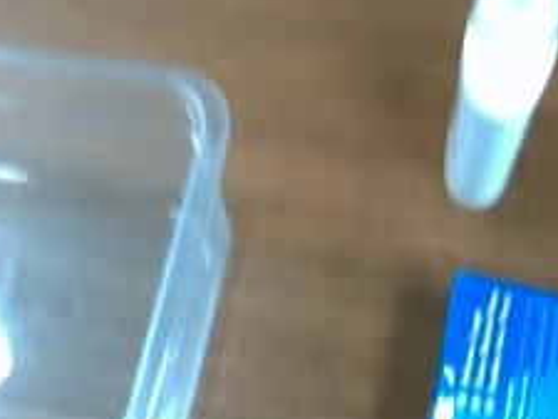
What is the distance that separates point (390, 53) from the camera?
377 millimetres

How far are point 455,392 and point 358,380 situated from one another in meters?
0.05

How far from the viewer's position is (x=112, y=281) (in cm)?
34.7

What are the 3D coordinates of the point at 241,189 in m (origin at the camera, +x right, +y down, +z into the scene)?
(-0.015, -0.009, 0.357)

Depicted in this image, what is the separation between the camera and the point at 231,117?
37.1 centimetres

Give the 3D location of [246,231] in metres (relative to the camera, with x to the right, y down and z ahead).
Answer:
(-0.013, 0.009, 0.350)

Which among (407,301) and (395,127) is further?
(395,127)

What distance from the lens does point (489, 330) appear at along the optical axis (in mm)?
291

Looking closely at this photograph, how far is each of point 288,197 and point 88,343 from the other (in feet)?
0.34

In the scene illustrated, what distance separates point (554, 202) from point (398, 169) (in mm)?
69

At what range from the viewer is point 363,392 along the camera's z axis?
32.0 cm

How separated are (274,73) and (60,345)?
0.15 metres

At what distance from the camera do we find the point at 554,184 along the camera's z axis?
344 millimetres

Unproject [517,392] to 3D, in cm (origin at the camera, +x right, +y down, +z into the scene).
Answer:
(8.4, 6.4, 28.1)

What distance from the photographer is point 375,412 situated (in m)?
0.32

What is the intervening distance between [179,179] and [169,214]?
17mm

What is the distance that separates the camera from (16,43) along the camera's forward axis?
39.9 centimetres

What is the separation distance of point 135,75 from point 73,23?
0.05 meters

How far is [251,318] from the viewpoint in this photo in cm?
33.6
